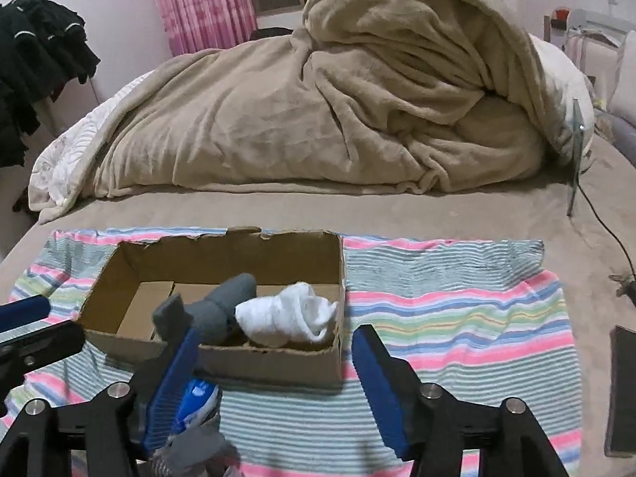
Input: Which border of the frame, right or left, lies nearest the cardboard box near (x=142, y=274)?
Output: left
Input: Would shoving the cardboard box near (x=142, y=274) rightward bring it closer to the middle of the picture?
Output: yes
